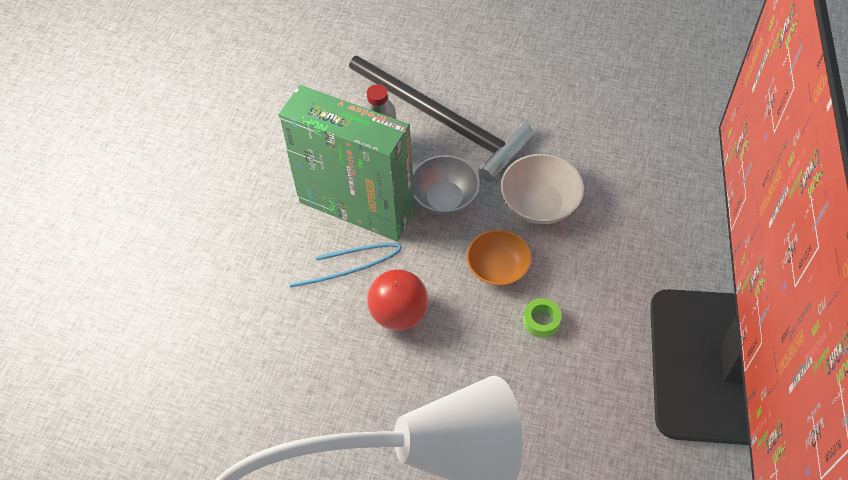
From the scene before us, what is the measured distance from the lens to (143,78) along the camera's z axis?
160.5cm

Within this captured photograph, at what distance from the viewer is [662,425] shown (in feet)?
4.08

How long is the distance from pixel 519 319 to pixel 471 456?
532 mm

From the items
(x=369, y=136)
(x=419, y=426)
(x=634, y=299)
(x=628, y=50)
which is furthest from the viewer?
(x=628, y=50)

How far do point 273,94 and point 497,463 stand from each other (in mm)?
920

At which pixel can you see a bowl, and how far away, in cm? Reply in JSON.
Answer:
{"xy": [498, 257], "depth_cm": 139.3}

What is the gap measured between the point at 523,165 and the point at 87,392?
69.8 cm

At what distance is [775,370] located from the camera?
3.337ft

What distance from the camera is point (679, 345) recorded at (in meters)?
1.30

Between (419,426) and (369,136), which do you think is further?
(369,136)

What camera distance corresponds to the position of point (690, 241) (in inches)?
55.27

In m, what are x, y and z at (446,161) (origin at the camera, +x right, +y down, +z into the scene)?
(0.034, -0.119, 1.459)

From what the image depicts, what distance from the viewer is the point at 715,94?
1554 mm

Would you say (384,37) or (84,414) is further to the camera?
(384,37)

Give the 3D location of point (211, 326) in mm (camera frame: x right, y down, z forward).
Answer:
(-297, 121, 1349)

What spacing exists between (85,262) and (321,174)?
0.38m

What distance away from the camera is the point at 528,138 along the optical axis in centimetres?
149.3

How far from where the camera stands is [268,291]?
4.517 feet
